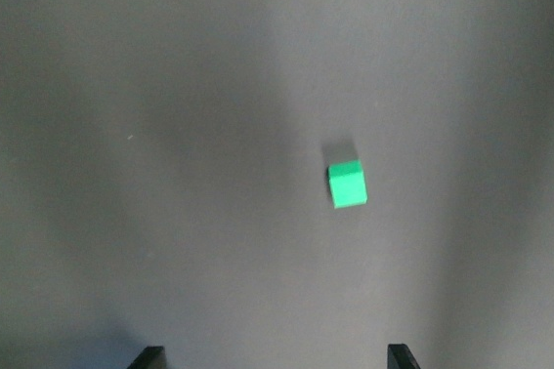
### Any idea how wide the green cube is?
Around 0.034 metres, I'd say.

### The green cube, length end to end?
Best guess, 0.049 metres.

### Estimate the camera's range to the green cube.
Approximately 0.394 metres.

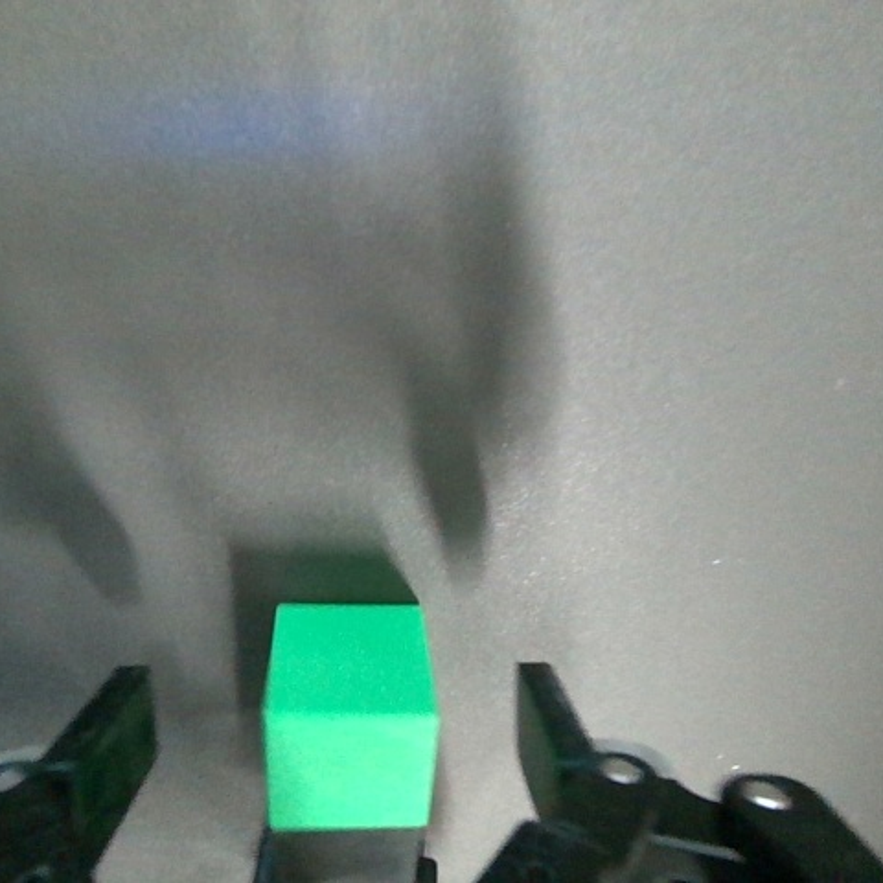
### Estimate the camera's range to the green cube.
Approximately 0.131 metres.

